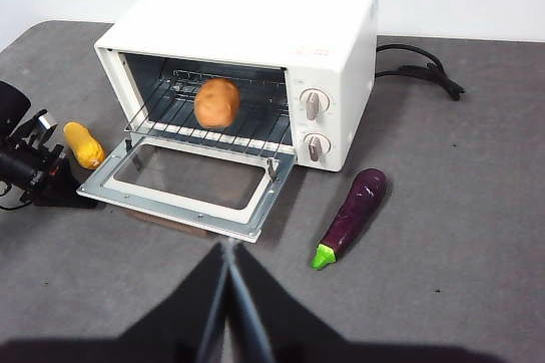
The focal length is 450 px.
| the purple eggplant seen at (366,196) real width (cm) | 3.8 |
